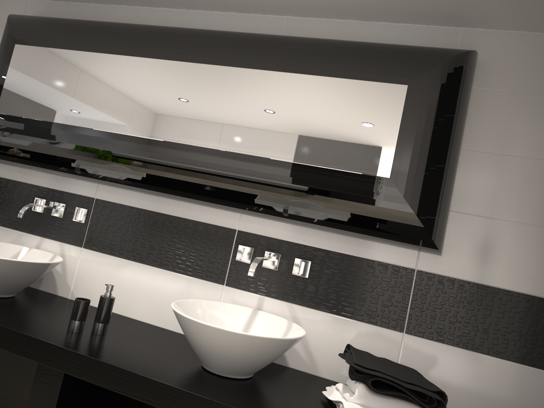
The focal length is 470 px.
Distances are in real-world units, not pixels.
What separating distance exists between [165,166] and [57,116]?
0.69m

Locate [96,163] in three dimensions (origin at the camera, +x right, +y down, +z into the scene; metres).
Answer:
(-0.88, -0.12, 2.36)

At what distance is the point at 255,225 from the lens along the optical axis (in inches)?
90.5

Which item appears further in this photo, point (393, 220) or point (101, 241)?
point (101, 241)

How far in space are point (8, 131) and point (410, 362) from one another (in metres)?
2.31

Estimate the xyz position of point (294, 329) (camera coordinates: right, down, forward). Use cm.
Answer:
(10, 60, 201)

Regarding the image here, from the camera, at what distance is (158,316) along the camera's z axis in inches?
93.3

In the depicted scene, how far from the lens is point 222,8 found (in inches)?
98.6

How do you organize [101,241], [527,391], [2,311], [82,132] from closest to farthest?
[527,391]
[2,311]
[82,132]
[101,241]

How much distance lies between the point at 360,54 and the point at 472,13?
0.51 metres

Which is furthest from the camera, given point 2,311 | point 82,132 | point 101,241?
point 101,241

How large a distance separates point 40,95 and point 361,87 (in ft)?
5.49

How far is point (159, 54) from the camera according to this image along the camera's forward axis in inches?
90.9

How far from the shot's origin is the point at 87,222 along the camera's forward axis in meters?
2.58

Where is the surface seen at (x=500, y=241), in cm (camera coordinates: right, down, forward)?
(96, 22, 198)

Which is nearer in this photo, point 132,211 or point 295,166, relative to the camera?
point 295,166

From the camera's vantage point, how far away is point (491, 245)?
198 cm

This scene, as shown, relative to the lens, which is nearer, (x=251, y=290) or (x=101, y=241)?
(x=251, y=290)

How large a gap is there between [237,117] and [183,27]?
641mm

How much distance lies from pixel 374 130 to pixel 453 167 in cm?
37

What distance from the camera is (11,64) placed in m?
2.57

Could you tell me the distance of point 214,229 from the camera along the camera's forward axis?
236 cm

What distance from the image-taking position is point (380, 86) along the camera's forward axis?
1960 mm
